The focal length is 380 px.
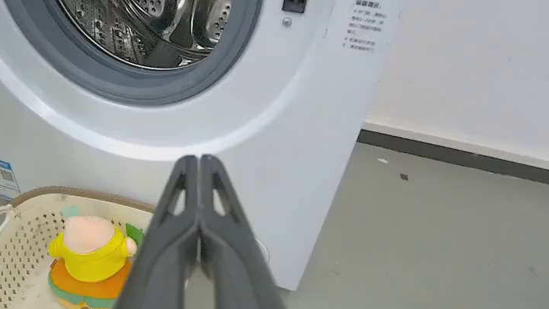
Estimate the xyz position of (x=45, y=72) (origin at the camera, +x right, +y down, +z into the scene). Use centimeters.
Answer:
(-32.7, -11.9, 48.6)

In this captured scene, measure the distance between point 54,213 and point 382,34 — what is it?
21.57 inches

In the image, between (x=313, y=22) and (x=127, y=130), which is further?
(x=127, y=130)

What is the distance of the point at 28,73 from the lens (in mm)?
491

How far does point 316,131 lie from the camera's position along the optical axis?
45.5 centimetres

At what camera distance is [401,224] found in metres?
0.871

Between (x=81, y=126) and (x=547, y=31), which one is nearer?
(x=81, y=126)

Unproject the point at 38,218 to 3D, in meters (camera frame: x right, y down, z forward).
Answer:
(-0.390, 0.109, 0.563)

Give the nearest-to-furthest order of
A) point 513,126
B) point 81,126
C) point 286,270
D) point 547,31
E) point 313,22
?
point 313,22 → point 81,126 → point 286,270 → point 547,31 → point 513,126

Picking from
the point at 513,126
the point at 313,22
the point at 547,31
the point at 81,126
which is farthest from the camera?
the point at 513,126

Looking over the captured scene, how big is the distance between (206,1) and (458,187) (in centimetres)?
73.6

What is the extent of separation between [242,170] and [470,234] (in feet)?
1.968

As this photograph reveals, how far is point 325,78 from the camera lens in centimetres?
41.3

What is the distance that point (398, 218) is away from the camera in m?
0.885

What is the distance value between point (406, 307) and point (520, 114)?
0.542 metres

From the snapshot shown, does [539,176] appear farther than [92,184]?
Yes

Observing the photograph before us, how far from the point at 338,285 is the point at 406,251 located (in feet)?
0.578

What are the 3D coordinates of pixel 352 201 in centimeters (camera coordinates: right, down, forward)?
(16.9, 10.4, 90.1)

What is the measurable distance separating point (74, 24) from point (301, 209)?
43.5 cm

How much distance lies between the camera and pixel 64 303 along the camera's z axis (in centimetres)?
55.6

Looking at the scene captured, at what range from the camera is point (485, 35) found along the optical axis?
87.3 centimetres

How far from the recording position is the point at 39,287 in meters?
0.572

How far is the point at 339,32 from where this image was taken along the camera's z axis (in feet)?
1.254
